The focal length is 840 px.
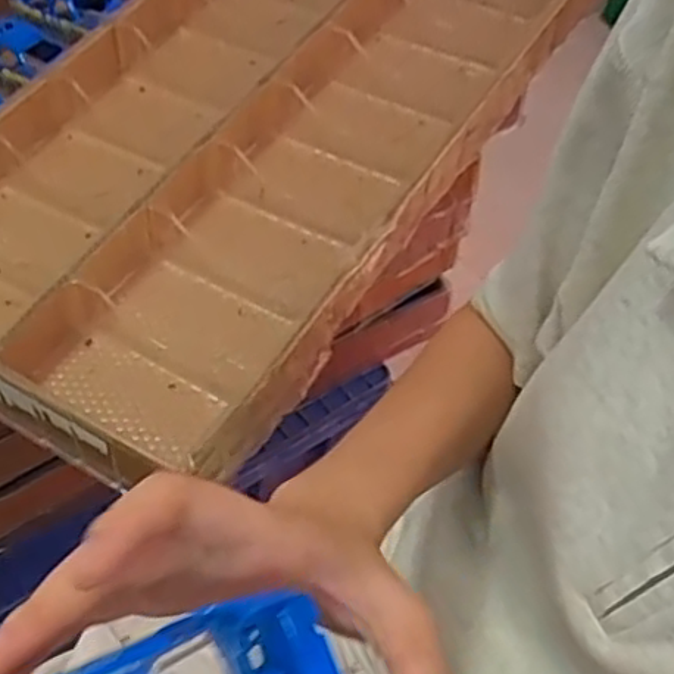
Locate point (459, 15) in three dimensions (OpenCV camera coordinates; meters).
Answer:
(0.101, -0.277, 0.831)

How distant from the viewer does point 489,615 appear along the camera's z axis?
0.413 meters

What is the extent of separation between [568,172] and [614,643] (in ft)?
0.597

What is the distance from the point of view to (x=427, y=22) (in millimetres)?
832

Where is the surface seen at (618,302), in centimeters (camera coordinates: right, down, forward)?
(9.1, -0.9, 30.4)

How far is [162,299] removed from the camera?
0.595 m

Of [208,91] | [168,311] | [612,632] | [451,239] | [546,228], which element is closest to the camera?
[612,632]

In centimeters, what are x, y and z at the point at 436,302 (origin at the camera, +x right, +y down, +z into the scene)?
(10.7, -3.4, 100.3)

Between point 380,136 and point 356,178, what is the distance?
0.056m

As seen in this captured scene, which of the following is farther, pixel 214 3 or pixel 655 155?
pixel 214 3

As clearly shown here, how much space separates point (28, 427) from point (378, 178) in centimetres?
33.2

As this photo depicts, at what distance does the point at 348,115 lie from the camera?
0.746m

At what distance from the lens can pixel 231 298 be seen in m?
0.602

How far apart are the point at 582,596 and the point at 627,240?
0.429ft

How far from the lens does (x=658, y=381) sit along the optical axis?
29.7cm

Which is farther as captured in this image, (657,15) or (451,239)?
(451,239)

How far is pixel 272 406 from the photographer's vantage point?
0.519 metres

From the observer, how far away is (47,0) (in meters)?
0.794

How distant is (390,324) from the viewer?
980 mm

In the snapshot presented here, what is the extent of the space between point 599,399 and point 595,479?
0.028 m

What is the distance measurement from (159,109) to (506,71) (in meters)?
0.280

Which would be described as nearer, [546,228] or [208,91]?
[546,228]

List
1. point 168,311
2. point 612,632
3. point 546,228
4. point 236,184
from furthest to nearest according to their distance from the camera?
point 236,184 > point 168,311 > point 546,228 > point 612,632
